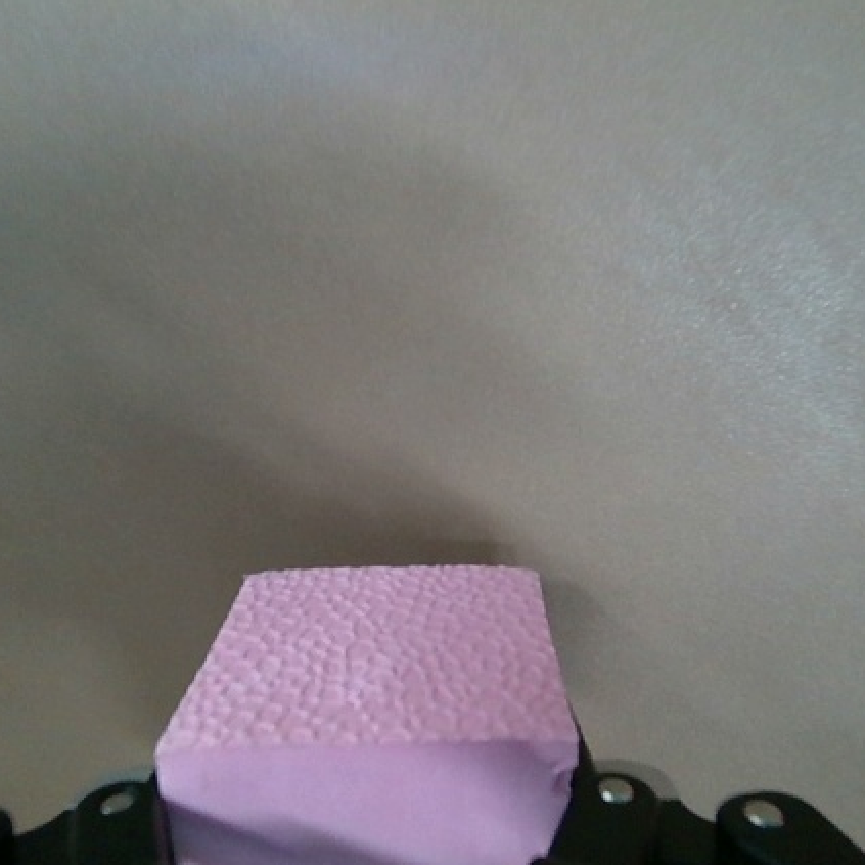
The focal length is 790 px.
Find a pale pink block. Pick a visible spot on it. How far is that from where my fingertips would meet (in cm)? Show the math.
Where the fingertips would meet: pixel (388, 712), depth ≈ 16.4 cm
Pale pink block: pixel (369, 743), depth ≈ 10.7 cm
Forward = object depth − fingertip depth = 10.7 − 16.4 = -5.7 cm
Right of the fingertips ≈ 0.1 cm
Down from the fingertips ≈ -1.6 cm
Total distance = √(forward² + right² + down²) = √((-5.7)² + 0.1² + (-1.6)²) = 5.9 cm
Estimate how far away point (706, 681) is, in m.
0.182
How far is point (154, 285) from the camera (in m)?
0.169
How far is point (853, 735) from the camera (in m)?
0.183
